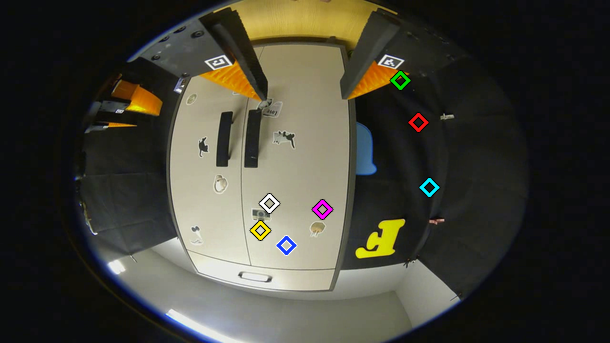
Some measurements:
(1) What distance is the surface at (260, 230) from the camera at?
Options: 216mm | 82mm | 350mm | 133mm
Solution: 350mm
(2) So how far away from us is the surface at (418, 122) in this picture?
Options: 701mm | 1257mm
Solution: 701mm
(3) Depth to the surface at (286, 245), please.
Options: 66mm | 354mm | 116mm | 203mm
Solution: 354mm
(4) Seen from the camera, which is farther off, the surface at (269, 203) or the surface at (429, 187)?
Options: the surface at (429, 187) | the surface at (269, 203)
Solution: the surface at (429, 187)
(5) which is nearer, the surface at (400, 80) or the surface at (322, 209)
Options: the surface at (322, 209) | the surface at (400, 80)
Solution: the surface at (322, 209)
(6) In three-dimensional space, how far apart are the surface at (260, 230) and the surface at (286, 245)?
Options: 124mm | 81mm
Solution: 81mm
